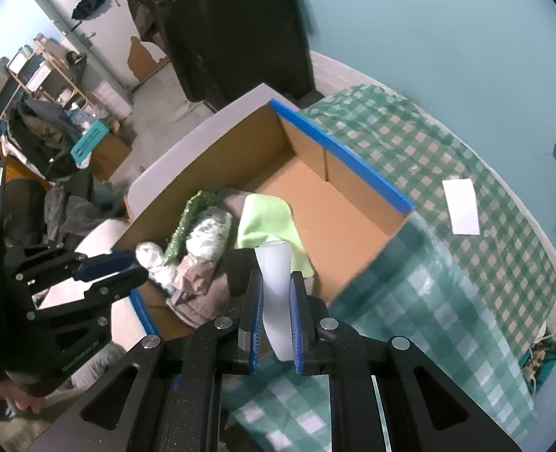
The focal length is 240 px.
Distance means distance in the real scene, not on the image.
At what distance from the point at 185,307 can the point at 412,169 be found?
72.5 cm

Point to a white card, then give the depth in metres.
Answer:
[460,207], 0.554 metres

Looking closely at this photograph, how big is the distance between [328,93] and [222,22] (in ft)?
2.124

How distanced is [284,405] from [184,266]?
22.9 centimetres

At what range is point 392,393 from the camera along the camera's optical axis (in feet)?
0.173

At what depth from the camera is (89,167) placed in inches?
51.77

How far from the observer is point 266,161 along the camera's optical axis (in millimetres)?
363

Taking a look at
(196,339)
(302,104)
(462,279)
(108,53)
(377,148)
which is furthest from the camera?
(108,53)

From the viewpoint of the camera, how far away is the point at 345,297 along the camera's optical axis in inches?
11.15

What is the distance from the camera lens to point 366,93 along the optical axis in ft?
2.436

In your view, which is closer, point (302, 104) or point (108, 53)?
point (302, 104)

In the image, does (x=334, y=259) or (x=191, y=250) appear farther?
(x=334, y=259)

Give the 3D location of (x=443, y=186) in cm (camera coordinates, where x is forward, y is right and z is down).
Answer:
(59.9, 51.9, -12.0)

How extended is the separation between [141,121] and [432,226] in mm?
2169

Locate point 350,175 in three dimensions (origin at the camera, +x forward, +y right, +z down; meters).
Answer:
(0.259, 0.084, -0.058)

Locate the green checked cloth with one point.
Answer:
(476, 277)

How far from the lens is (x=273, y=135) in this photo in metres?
0.328

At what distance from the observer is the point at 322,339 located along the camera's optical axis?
7.5 centimetres

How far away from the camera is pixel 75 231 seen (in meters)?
0.774

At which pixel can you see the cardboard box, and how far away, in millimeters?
[359, 165], 222 millimeters
